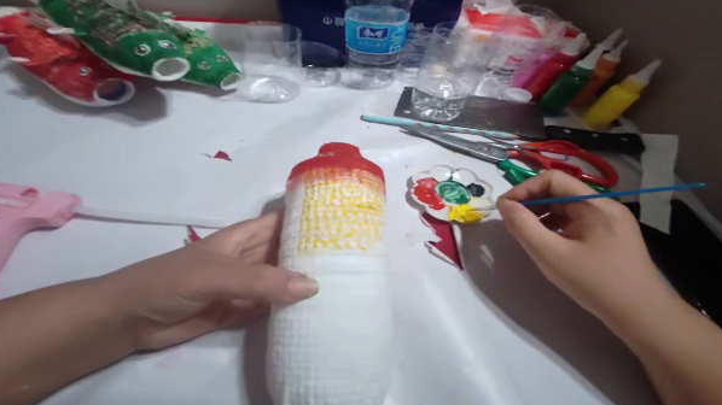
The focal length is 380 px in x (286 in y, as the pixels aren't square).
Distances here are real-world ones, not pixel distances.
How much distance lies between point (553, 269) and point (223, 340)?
0.686ft

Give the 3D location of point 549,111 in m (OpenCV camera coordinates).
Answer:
(0.234, -0.147, 0.440)

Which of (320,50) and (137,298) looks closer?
(137,298)

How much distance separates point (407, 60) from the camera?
0.415m

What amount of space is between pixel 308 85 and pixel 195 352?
34.5 cm

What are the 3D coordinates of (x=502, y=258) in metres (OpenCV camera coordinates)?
(0.113, 0.057, 0.318)

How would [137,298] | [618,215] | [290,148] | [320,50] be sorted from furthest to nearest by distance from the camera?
[320,50]
[290,148]
[618,215]
[137,298]

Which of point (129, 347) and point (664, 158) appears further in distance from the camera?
point (664, 158)

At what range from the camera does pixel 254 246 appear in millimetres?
250

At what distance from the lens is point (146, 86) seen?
1.307ft

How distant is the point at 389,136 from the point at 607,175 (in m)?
0.231

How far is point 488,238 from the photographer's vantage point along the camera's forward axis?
324 millimetres

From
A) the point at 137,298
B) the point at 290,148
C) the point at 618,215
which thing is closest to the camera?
the point at 137,298

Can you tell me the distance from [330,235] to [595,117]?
38.7cm

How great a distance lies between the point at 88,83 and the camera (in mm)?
325

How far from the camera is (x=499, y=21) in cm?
40.0

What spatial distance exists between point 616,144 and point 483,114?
148 millimetres

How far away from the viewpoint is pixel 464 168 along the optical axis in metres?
0.364

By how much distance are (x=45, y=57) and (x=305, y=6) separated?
256 millimetres

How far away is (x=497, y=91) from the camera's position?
17.72 inches

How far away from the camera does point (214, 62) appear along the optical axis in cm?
35.9

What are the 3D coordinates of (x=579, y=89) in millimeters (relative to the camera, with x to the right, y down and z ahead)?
(263, -177, 417)
